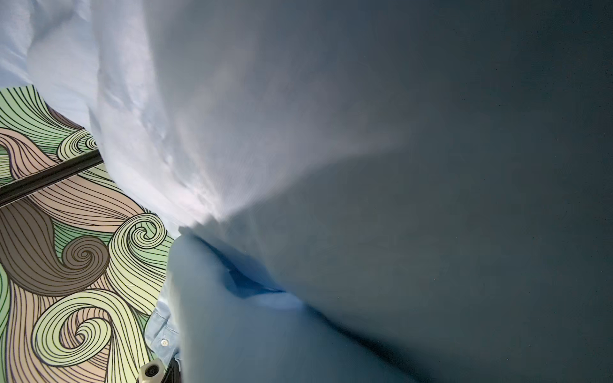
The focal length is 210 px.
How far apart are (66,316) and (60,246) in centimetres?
18.0

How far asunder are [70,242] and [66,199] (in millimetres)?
120

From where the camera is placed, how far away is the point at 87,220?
2.143 ft

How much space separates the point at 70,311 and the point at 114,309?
96 mm

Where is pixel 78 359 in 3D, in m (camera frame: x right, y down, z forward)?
(-0.642, 0.433, 0.584)

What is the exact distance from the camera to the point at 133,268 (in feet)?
2.232

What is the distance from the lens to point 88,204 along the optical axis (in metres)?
0.662

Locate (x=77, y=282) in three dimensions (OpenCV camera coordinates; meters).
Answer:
(-0.680, 0.253, 0.615)

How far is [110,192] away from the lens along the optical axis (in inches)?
27.22

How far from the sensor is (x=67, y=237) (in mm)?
626

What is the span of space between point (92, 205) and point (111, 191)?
0.059 metres

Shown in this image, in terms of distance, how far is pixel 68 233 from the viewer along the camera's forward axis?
2.064 ft

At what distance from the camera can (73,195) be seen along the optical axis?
650 mm

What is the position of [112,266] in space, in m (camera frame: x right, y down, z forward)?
(-0.619, 0.225, 0.658)

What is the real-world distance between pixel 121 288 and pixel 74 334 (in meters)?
0.131

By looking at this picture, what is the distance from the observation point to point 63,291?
0.598 m

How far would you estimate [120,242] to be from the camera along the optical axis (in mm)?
678
